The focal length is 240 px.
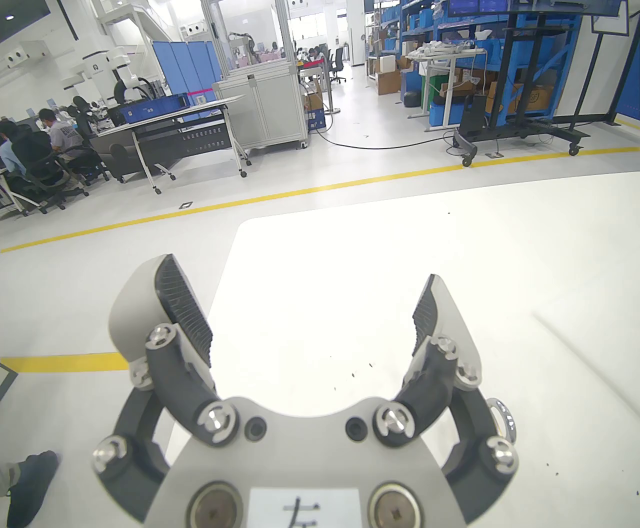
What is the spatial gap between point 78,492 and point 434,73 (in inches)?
177.84

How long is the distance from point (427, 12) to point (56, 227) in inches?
213.67

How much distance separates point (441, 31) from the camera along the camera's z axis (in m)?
2.70

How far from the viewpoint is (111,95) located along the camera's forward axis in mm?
2655

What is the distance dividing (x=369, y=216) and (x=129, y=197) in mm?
3076

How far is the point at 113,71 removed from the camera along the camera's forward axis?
2.52 meters

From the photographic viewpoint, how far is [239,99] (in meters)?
2.62

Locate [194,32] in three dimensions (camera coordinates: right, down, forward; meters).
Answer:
(-2.311, -4.642, 4.423)

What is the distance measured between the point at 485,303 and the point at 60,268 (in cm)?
265.3

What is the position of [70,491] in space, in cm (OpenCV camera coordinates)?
(-85.7, 80.8, 72.5)

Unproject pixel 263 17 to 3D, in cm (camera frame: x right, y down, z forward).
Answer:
(-50.7, -268.0, 242.1)

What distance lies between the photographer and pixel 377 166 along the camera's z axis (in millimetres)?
2239

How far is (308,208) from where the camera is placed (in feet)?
6.33

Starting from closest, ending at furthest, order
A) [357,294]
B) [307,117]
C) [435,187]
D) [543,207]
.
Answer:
[357,294], [543,207], [435,187], [307,117]

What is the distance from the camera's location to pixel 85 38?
12.457 ft

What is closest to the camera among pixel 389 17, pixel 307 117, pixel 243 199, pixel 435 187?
pixel 435 187

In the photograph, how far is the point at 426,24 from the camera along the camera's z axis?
124.88 inches

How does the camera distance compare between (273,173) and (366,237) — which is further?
(273,173)

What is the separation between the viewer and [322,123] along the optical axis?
337.8 cm

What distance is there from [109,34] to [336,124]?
504.0 cm

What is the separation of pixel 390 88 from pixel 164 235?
4990 millimetres

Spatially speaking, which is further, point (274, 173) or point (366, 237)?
point (274, 173)

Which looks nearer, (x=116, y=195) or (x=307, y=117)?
(x=116, y=195)
